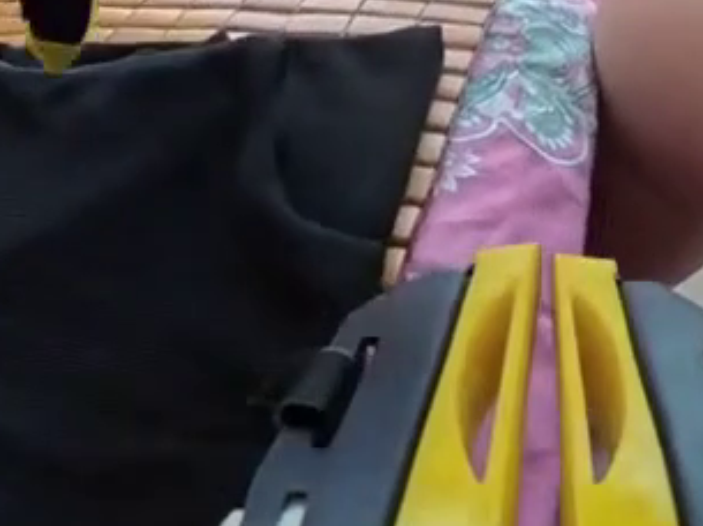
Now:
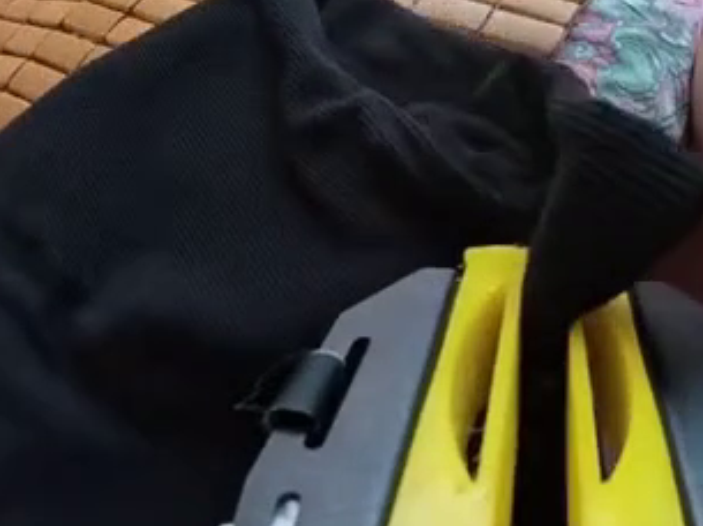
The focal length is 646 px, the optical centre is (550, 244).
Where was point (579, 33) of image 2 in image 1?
[494, 31]
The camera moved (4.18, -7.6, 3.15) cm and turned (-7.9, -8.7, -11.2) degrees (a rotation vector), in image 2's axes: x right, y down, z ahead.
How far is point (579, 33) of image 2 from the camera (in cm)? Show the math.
Same point in image 1: (494, 31)
Lens distortion: small
Corrected for the turn = (494, 31) rotated by (7.9, 8.7, 11.2) degrees = (646, -71)
Disparity in y = -71 - 33 = -104 px
Pixels from centre = -71 - 244 = -315 px
Depth = (focal length * move down - pixels from centre * move ahead) / disparity = (646 * (-7.6) - (-315) * 3.15) / (-104) = (-4909.6 - (-992.25)) / (-104) = -3917.35 / (-104) = 37.7 cm
